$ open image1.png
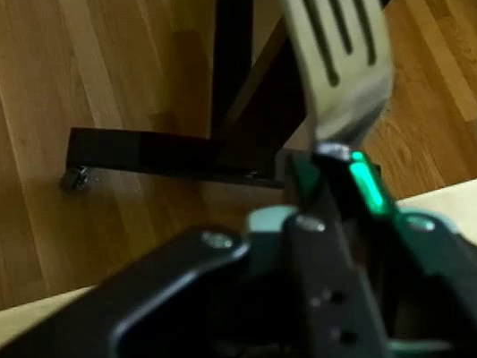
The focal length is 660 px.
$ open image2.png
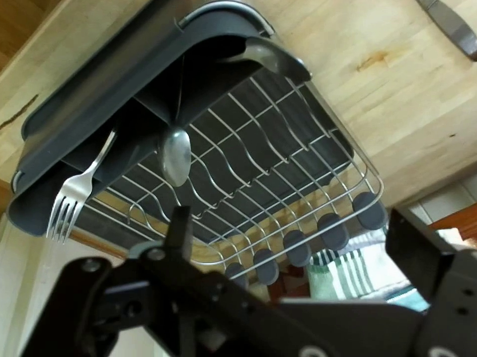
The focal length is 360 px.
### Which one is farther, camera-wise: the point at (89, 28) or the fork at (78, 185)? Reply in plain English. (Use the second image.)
Comparing how far the point at (89, 28) and the fork at (78, 185) are from the camera, the farther is the point at (89, 28).

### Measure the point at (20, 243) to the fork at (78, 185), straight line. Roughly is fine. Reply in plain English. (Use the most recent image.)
The segment joining the point at (20, 243) and the fork at (78, 185) has a length of 1.7 metres.

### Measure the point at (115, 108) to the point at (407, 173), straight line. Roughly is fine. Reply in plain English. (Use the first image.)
A string stretched from the point at (115, 108) to the point at (407, 173) would measure 0.7 metres.

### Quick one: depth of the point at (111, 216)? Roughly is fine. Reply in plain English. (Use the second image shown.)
The camera is separated from the point at (111, 216) by 0.5 metres.

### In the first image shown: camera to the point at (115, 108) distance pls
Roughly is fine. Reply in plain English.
The distance from the camera to the point at (115, 108) is 1.4 metres.

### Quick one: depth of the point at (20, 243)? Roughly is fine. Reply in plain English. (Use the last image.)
The estimated depth of the point at (20, 243) from the camera is 1.7 metres.

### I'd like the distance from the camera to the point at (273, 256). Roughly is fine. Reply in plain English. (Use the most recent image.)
The camera depth at the point at (273, 256) is 0.6 metres.

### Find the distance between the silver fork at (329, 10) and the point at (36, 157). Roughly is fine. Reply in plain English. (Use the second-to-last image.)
A string stretched from the silver fork at (329, 10) to the point at (36, 157) would measure 1.2 metres.

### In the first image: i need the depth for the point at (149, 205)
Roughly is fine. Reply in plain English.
The point at (149, 205) is at a depth of 1.3 metres.

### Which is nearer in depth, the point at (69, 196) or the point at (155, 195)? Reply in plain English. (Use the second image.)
Checking the point at (69, 196) against the point at (155, 195), the one with less depth is the point at (69, 196).

